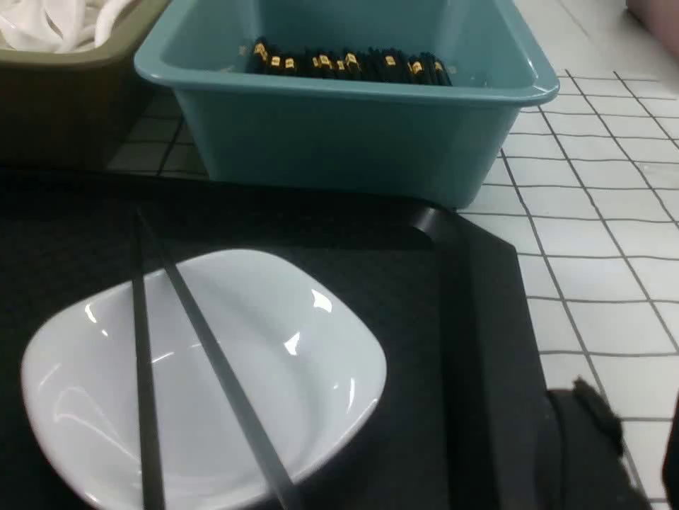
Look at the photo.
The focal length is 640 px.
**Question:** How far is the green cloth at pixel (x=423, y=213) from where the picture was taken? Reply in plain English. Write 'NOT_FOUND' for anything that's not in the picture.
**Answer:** NOT_FOUND

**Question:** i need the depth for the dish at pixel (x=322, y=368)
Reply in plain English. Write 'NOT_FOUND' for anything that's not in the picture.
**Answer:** Roughly 269 mm.

